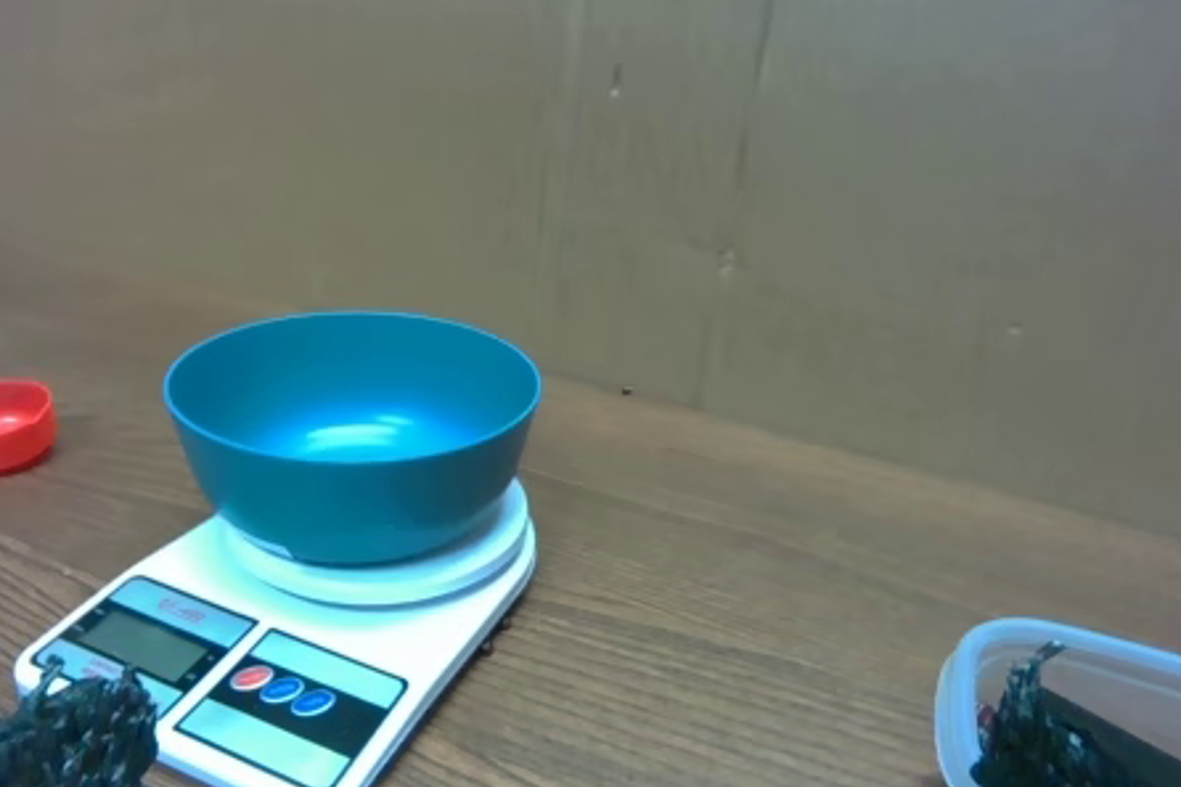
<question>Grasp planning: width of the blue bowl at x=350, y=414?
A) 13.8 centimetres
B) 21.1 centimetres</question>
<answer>A) 13.8 centimetres</answer>
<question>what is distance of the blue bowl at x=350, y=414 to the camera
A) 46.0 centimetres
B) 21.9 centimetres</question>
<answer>A) 46.0 centimetres</answer>
